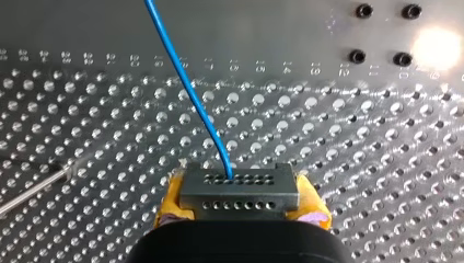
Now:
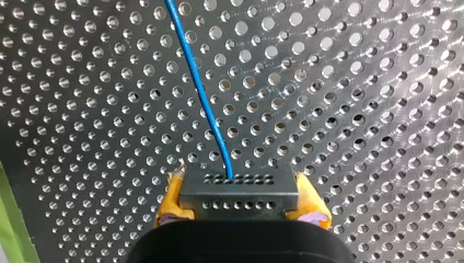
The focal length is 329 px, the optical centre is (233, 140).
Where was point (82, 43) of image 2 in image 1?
out of view
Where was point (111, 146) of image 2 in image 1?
out of view
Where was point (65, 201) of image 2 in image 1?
out of view
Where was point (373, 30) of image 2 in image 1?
out of view
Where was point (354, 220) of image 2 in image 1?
out of view
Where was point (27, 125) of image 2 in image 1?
out of view
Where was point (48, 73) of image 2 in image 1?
out of view
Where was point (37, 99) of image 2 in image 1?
out of view
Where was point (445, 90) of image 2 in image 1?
out of view
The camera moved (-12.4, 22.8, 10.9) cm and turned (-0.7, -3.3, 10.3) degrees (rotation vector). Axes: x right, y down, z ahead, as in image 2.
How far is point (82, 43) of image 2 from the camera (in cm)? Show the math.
In image 1: out of view, so can't triangulate
Depth by eye ≈ 27.2 cm
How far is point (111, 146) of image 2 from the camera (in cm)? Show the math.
In image 1: out of view, so can't triangulate
Depth by eye ≈ 30.2 cm
